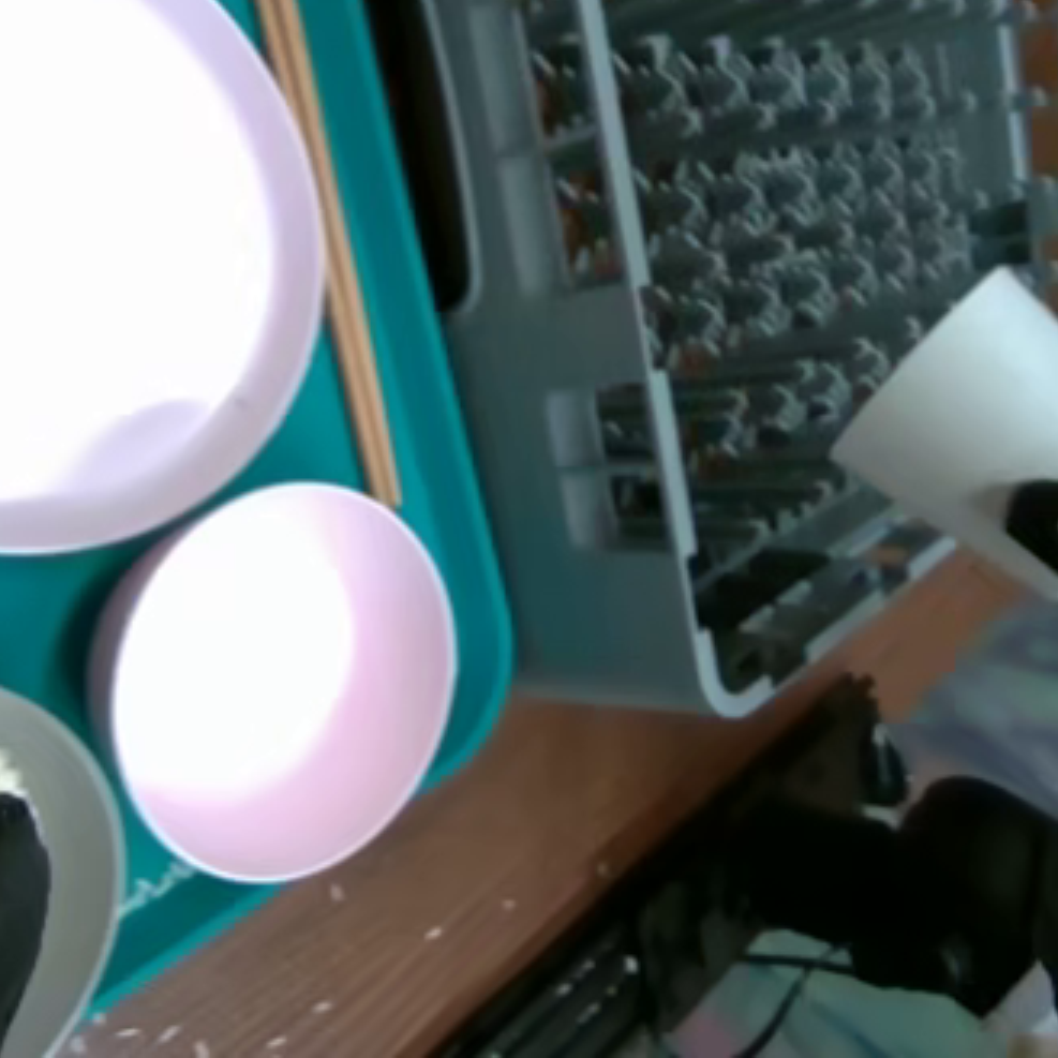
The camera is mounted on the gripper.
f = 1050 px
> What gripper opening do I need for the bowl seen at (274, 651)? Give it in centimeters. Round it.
I'd say 11 cm.
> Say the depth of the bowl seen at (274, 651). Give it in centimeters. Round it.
Estimated at 35 cm.
